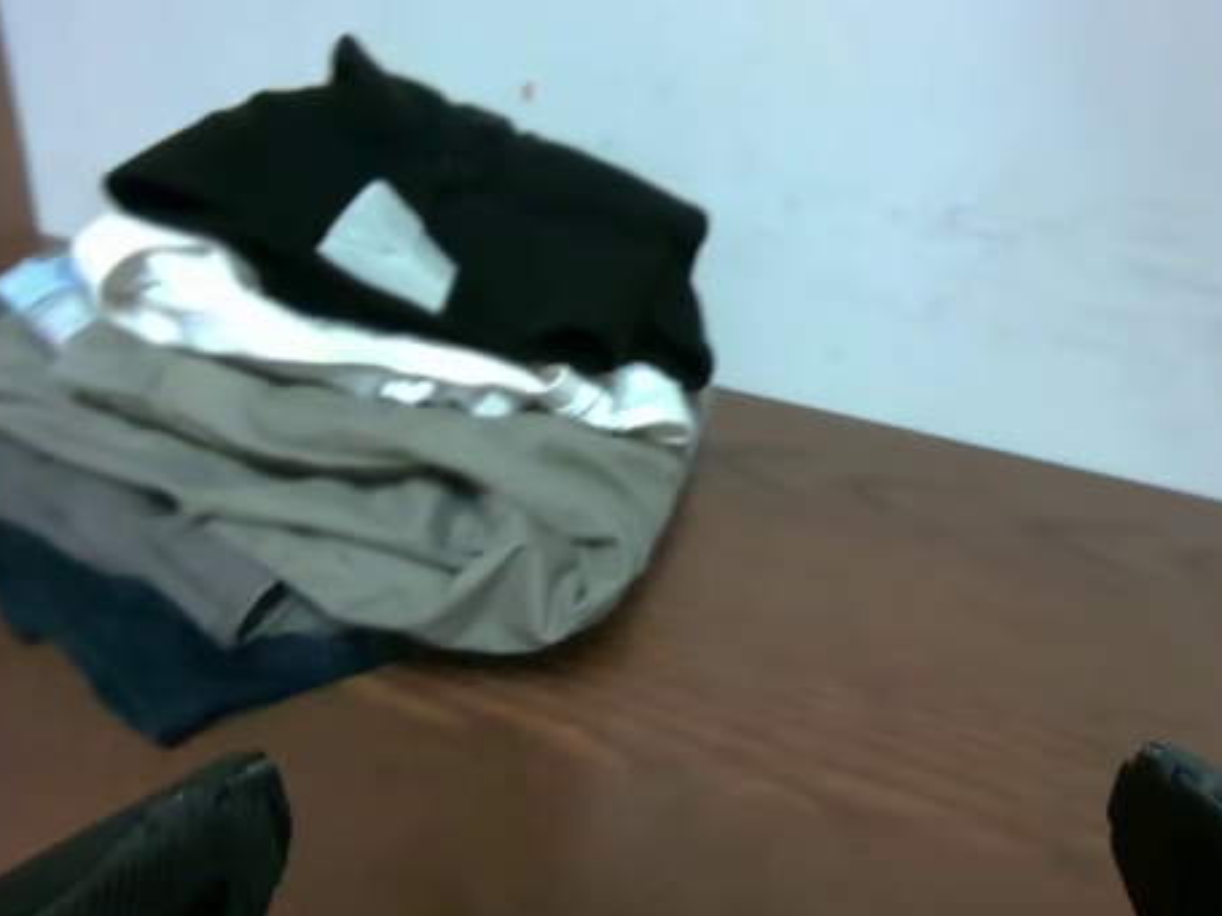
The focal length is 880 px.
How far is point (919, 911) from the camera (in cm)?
28.8
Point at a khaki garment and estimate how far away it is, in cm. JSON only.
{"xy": [457, 525], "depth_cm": 30.0}
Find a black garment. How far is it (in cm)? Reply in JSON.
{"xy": [570, 240], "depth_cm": 38.5}
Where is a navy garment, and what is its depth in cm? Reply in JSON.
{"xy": [175, 683], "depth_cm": 28.9}
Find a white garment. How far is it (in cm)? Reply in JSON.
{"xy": [170, 286], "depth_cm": 32.4}
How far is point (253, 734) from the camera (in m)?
0.296
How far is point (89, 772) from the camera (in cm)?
27.1
